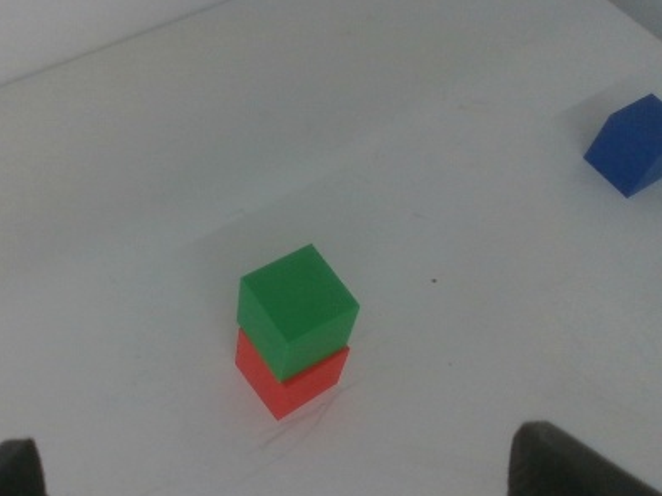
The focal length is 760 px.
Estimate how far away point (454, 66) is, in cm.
69.2
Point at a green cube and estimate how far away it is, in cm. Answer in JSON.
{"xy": [298, 310], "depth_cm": 41.7}
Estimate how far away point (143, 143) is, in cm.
63.1
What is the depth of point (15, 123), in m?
0.637
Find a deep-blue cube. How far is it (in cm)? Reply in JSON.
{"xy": [646, 137], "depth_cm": 57.9}
